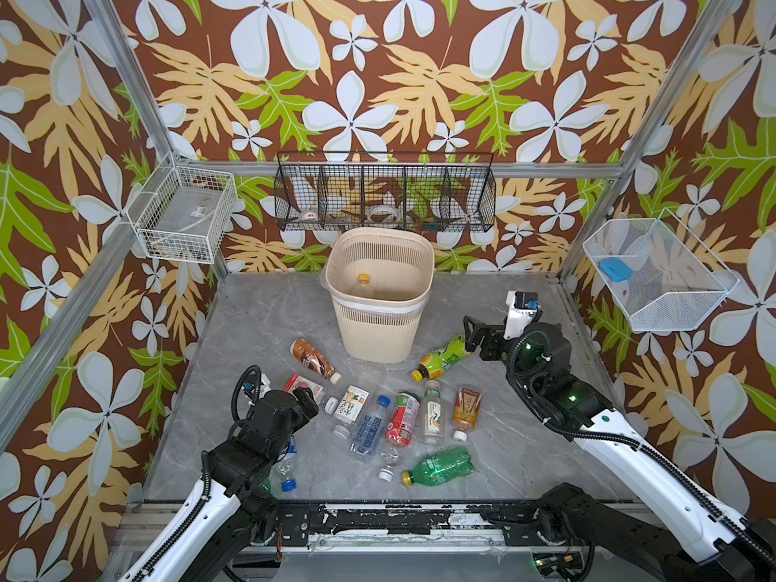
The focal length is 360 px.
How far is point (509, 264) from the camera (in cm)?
124.2
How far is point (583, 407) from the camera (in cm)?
52.8
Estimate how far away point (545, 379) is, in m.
0.552
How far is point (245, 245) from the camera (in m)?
1.168
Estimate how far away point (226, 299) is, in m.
1.160
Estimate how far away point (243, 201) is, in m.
1.041
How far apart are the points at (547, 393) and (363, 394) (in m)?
0.452
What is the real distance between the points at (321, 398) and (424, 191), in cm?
62.0
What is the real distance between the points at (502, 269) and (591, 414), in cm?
80.3
